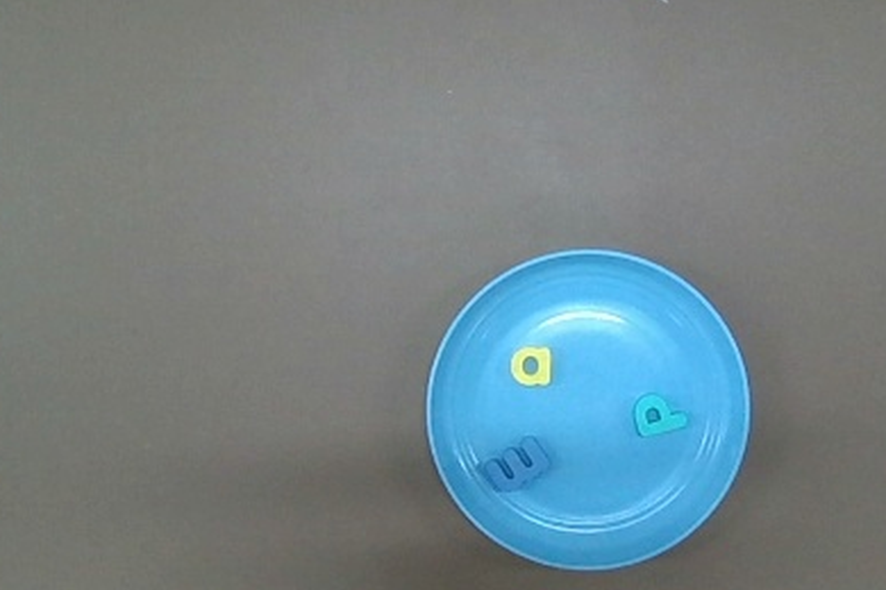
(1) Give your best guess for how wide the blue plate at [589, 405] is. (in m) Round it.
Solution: It's about 0.20m across.
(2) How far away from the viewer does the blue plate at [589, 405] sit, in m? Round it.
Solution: 0.56m from the camera.
